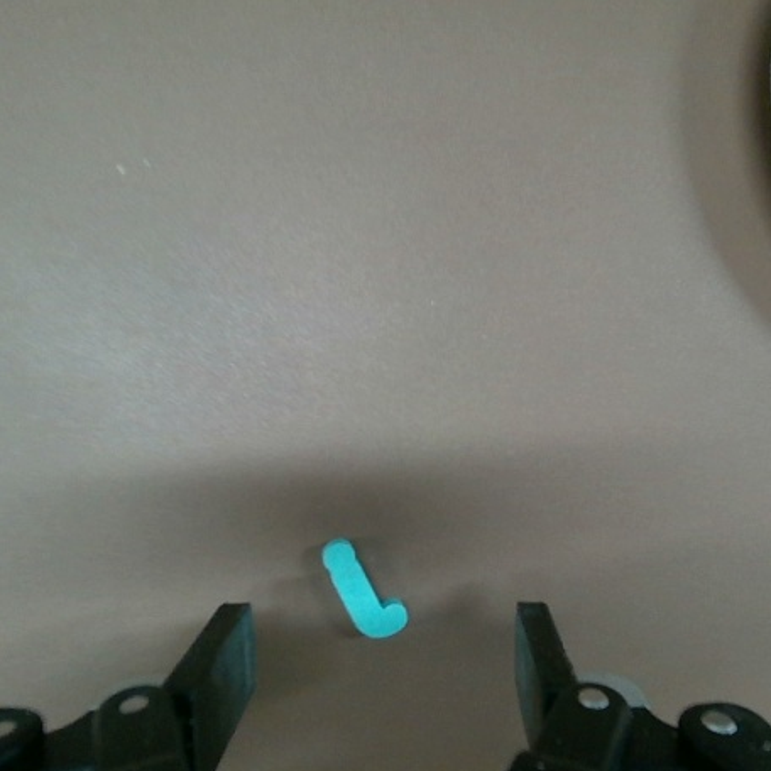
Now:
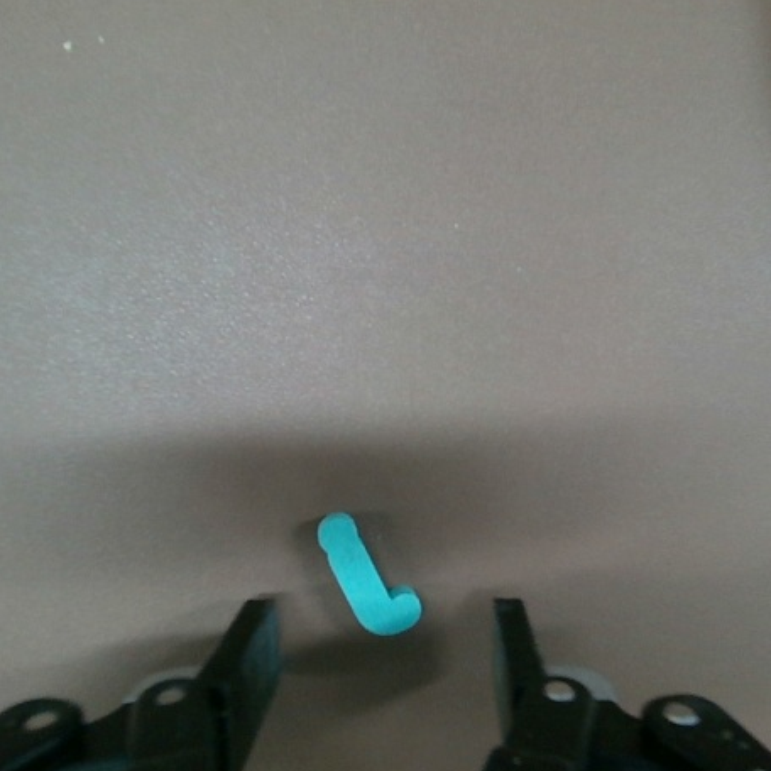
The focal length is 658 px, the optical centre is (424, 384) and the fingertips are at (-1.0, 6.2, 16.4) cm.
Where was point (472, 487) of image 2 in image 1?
[452, 515]
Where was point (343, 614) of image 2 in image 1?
[342, 622]
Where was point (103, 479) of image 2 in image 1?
[114, 510]
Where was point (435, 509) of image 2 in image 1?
[420, 534]
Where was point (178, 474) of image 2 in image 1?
[188, 506]
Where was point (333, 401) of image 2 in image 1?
[334, 447]
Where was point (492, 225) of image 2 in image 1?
[462, 302]
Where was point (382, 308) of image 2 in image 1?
[373, 371]
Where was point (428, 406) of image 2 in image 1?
[412, 450]
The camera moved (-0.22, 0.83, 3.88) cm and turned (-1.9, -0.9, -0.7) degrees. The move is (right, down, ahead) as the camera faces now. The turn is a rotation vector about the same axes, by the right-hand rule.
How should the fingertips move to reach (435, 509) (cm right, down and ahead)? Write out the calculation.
Same point in image 1: (420, 534)
Lens distortion: small
Corrected for the turn = (420, 534) rotated by (1.9, 0.9, 0.7) degrees = (429, 511)
Disparity in x = 429 - 435 = -6 px, too small to triangulate
Depth: about 17.0 cm
Right of the camera = (x - centre x) * depth / focal length = (435 - 424) * 17.0 / 658 = 0.3 cm
Down from the camera = (y - centre y) * depth / focal length = (509 - 384) * 17.0 / 658 = 3.2 cm
Offset = (right, down, depth) - fingertips = (0.3, 3.2, 17.0) - (-1.0, 6.2, 16.4) = (1.3, -3.0, 0.6) cm
Would the fingertips close on that exact spot? no
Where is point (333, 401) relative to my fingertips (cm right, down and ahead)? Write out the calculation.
Same point in image 1: (334, 447)
Lens distortion: small
Corrected for the turn = (334, 447) rotated by (1.9, 0.9, 0.7) degrees = (344, 424)
Disparity in y = 424 - 401 = 23 px
Pixels from centre = 424 - 384 = 40 px
Depth = (focal length * move down - pixels from centre * move ahead) / disparity = (658 * 0.83 - 40 * 3.88) / 23 = (546.14 - 155.2) / 23 = 390.94 / 23 = 17.0 cm
Right of the camera = (x - centre x) * depth / focal length = (333 - 424) * 17.0 / 658 = -2.4 cm
Down from the camera = (y - centre y) * depth / focal length = (401 - 384) * 17.0 / 658 = 0.4 cm
Offset = (right, down, depth) - fingertips = (-2.4, 0.4, 17.0) - (-1.0, 6.2, 16.4) = (-1.4, -5.8, 0.6) cm
Would the fingertips close on that exact spot? no
